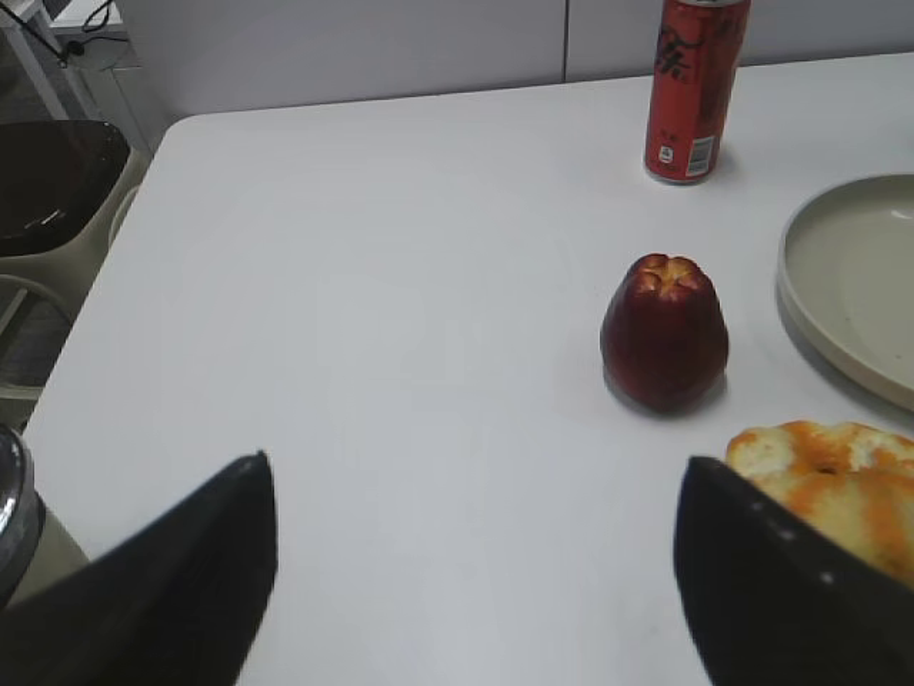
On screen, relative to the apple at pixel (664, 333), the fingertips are lower.
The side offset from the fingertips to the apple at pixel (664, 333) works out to 10.6 centimetres to the right.
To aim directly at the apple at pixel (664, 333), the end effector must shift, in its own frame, down.
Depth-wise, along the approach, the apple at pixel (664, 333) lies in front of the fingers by 24.4 centimetres.
